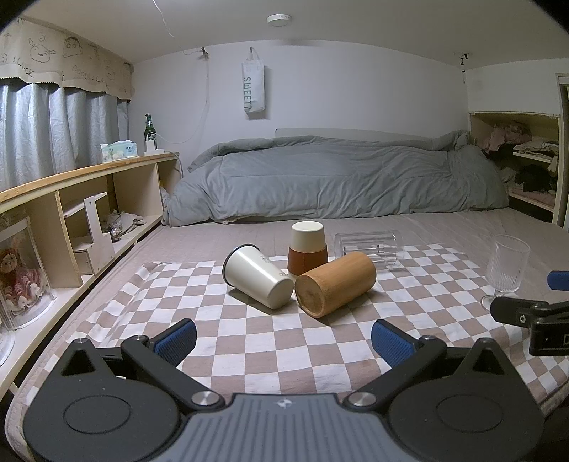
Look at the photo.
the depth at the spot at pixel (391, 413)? 5.2 centimetres.
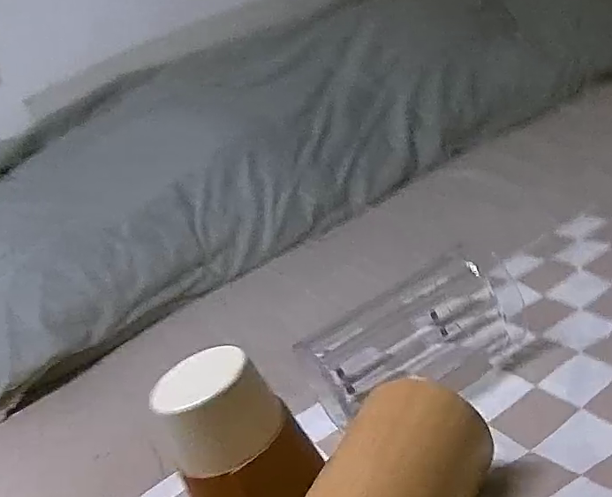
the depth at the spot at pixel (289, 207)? 105.6 centimetres.
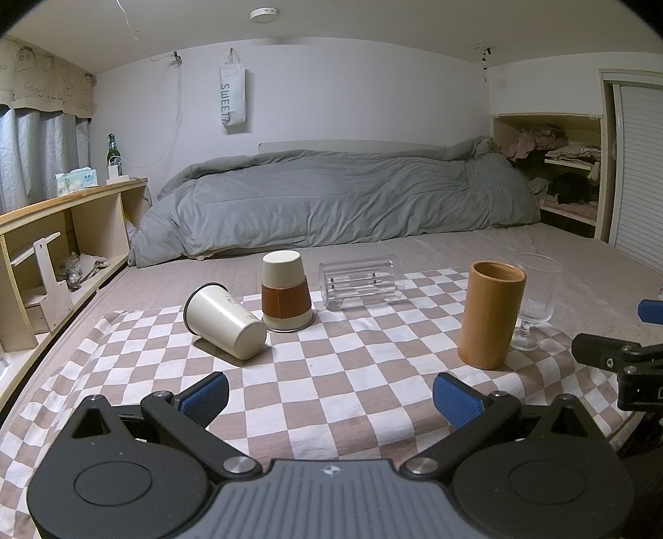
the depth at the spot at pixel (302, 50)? 113.5 centimetres.
